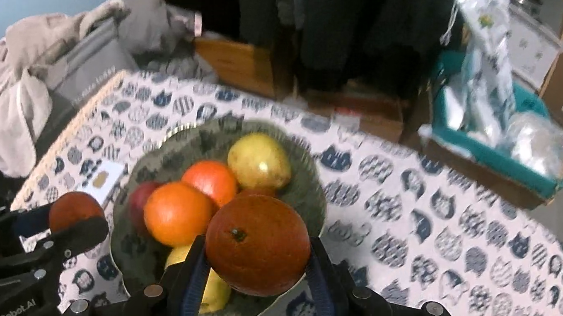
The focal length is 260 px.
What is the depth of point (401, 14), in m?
0.372
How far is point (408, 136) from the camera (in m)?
0.530
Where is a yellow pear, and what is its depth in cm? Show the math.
Location: (257, 159)
Edges: (243, 136), (275, 189)
Size in pixels = √((275 − 243)² + (189 − 136)²) = 62 px
Physical size ≈ 6.4 cm
Depth = focal length × physical size ÷ size in pixels = 260 × 6.4 ÷ 62 = 26.8 cm
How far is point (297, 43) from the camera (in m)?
0.538
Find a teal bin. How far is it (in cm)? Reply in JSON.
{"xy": [450, 62], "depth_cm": 39.1}
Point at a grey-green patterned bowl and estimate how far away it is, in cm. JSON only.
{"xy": [139, 258], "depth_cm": 28.0}
